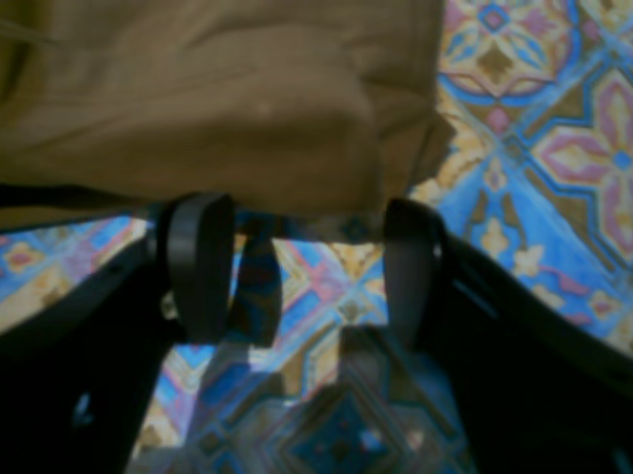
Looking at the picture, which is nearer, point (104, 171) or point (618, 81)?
point (104, 171)

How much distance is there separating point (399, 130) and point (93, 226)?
0.457ft

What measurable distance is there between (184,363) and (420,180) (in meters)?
0.133

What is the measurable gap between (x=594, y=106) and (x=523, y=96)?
0.038m

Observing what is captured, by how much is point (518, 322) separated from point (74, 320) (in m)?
0.079

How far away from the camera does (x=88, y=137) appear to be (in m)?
0.127

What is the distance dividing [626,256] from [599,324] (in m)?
0.037

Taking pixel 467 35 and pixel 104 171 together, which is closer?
pixel 104 171

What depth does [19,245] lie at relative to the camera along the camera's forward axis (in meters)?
0.149

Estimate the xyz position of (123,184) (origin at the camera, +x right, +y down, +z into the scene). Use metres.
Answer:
(-0.075, -0.020, 0.137)

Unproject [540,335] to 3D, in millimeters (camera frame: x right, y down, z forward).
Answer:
(37, 16, 62)

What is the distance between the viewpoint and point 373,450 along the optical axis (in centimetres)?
15.1

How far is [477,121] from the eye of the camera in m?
0.180

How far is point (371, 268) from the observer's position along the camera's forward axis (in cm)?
16.3

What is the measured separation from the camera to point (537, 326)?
6.4 centimetres

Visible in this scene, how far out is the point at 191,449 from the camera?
144mm

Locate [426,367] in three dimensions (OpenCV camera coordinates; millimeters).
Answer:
(48, 57, 160)

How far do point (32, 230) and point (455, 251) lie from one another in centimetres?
16.9

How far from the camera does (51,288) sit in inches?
5.83

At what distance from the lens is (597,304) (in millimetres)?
174
